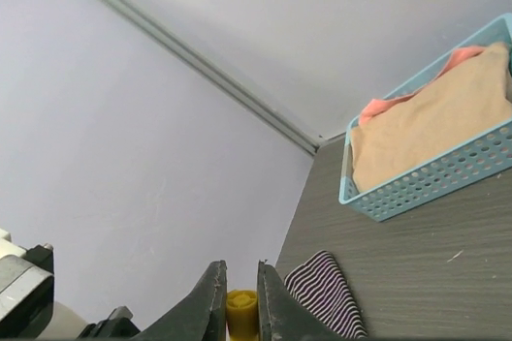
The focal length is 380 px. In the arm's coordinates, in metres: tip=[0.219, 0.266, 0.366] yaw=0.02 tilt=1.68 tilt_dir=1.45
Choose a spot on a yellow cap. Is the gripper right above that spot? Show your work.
Yellow cap: pixel (241, 305)
Where the gripper would land: below the picture
Error right in the picture ≈ 0.008 m
Error up in the picture ≈ -0.023 m, after correcting for the viewing angle (in raw pixels, the point is above the landing spot)
Picture right, in the arm's axes = (cos(yaw), sin(yaw)) = (cos(0.02), sin(0.02)) = (1.000, 0.020)
Picture up, in the arm's axes = (-sin(yaw), cos(yaw)) = (-0.020, 1.000)
Move = error right · picture right + error up · picture up = 0.008 · (1.000, 0.020) + (-0.023) · (-0.020, 1.000) = (0.008, -0.023) m
New position = tip + move = (0.219, 0.266) + (0.008, -0.023) = (0.227, 0.243) m
Length of the move = √(0.008² + (-0.023)²) = 0.024 m
Lined up (within 0.02 m)? 0.024 ≥ 0.02, so no
